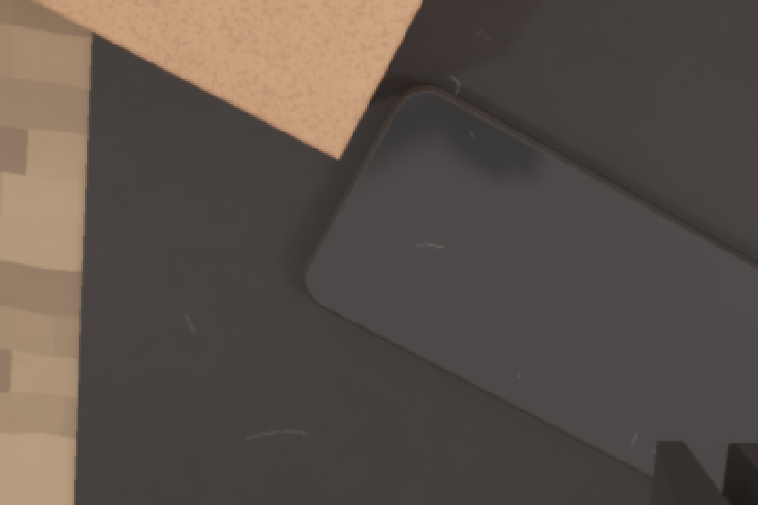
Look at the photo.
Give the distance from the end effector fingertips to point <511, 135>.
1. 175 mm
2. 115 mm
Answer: 2.
